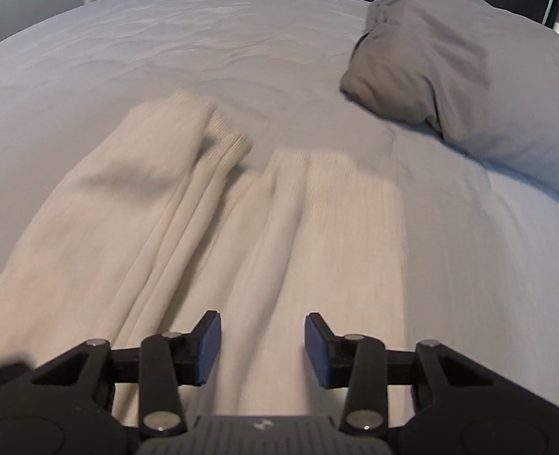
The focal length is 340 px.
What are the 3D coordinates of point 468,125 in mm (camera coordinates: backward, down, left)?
(-359, -124, -228)

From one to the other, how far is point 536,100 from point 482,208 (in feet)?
0.603

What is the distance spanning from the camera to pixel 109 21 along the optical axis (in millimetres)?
627

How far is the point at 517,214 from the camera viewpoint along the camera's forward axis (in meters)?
0.320

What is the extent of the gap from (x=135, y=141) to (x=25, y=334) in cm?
14.6

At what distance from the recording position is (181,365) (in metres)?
0.089

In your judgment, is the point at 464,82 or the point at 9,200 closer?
the point at 9,200

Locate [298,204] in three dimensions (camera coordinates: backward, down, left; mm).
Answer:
(-240, -16, -13)

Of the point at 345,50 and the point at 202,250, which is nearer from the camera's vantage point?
the point at 202,250

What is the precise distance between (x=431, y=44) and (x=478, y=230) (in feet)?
0.996

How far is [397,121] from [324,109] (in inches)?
3.72

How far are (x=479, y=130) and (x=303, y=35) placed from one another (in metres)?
0.399

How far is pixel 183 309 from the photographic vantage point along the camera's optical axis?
19.0 centimetres

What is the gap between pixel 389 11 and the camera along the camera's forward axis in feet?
1.788

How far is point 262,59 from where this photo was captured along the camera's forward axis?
48.8 centimetres

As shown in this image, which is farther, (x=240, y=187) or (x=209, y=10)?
(x=209, y=10)

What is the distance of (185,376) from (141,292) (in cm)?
10.7

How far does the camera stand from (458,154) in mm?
378

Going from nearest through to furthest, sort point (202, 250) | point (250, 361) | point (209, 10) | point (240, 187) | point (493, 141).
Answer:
point (250, 361), point (202, 250), point (240, 187), point (493, 141), point (209, 10)

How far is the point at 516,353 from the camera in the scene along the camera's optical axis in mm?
210

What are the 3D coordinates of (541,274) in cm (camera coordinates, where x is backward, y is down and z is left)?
(-26.7, 4.4, -25.9)

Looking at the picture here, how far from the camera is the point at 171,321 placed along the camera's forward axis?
18.4 cm

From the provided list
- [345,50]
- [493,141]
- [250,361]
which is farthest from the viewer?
[345,50]
